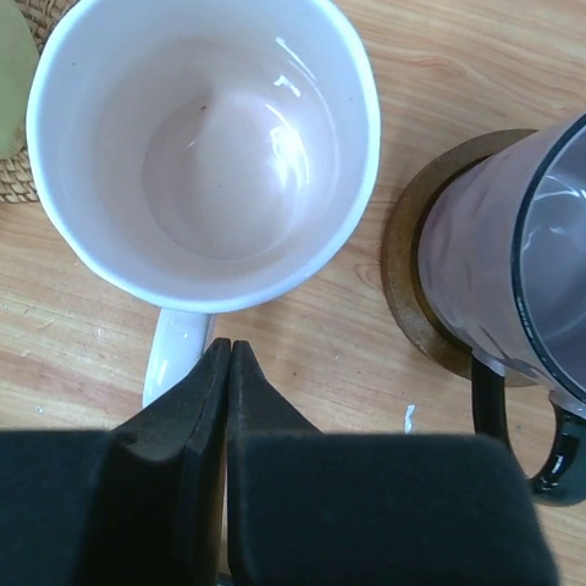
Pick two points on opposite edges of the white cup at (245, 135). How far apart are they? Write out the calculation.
Actual size ≈ 8.5 cm
Edge pixels: (59, 230), (371, 72)
Apparent size = √((371 − 59)² + (230 − 72)²) = 350 px
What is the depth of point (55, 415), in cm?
22.1
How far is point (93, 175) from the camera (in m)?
0.140
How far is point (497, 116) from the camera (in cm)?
20.6
